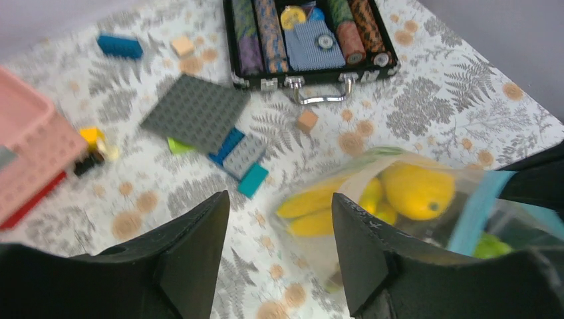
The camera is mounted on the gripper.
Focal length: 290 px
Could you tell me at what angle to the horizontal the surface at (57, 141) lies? approximately 88°
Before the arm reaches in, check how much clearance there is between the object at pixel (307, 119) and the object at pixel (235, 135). approximately 3.5 inches
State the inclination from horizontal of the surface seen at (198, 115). approximately 12°
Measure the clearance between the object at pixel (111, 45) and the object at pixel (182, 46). approximately 2.0 inches
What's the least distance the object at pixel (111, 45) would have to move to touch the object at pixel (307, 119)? approximately 11.7 inches
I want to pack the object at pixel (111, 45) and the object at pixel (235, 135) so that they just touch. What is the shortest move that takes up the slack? approximately 8.6 inches
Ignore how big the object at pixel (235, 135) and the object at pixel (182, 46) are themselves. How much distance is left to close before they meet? approximately 6.8 inches
